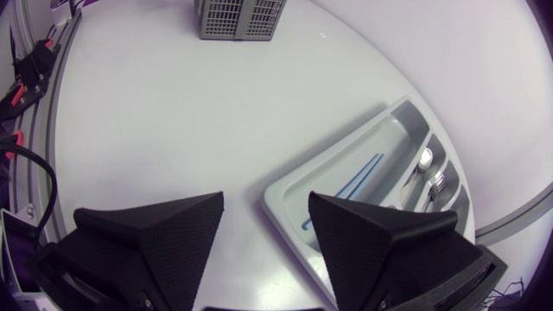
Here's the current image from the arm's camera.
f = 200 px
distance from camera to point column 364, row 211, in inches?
2.6in
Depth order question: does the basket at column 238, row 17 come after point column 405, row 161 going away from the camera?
yes
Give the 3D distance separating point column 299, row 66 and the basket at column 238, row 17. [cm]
14.4cm
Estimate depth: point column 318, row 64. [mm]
364mm
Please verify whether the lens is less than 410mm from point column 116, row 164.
yes
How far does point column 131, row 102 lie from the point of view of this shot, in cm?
20.6cm
